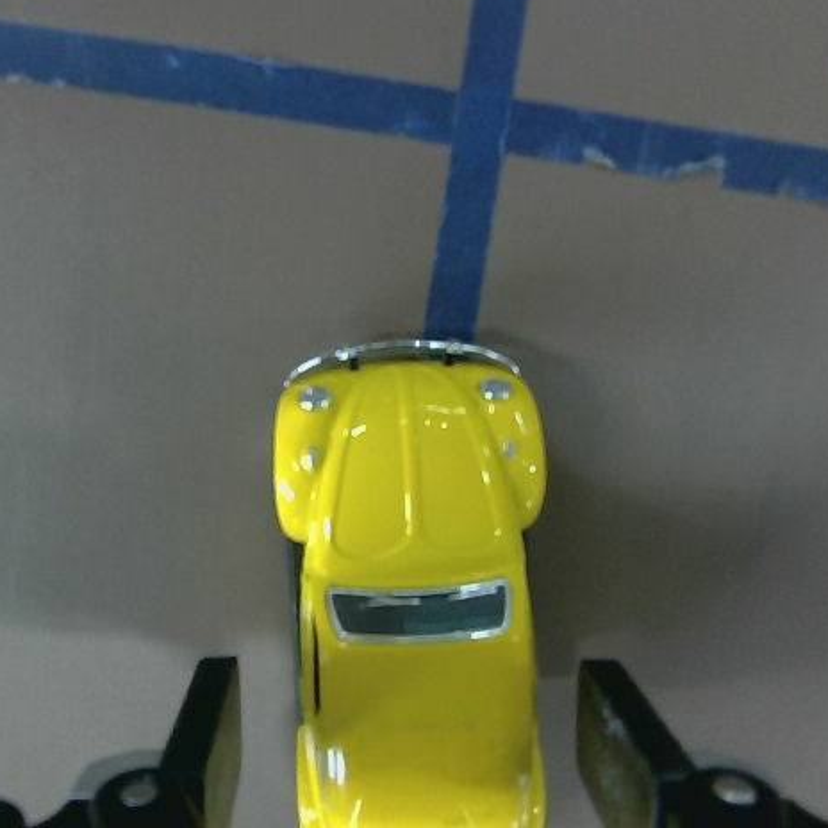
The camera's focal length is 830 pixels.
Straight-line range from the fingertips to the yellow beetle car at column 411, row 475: 0.05m.
